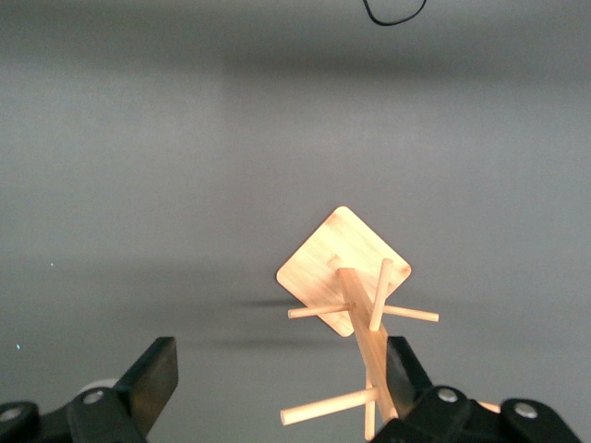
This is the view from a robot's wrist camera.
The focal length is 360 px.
What's the camera's distance to the surface at (94,307)? Answer in a sentence. Answer: From where the picture was taken, the surface at (94,307) is about 584 mm away.
Tell me the distance from the camera to the surface at (432,39). Answer in a sentence. Answer: As far as I can tell, the surface at (432,39) is 535 mm from the camera.
Estimate how far from the lens the surface at (216,380) is. Answer in a sentence. Answer: The surface at (216,380) has a depth from the camera of 605 mm.
Next, the distance between the surface at (322,22) and the surface at (543,93). Answer in a sentence. Answer: The vector from the surface at (322,22) to the surface at (543,93) has a length of 358 mm.
does the camera sit more than 1000 mm from the surface at (543,93) Answer: No
For this image, determine the depth of the surface at (286,155). Answer in a sentence. Answer: In this image, the depth of the surface at (286,155) is roughly 556 mm.
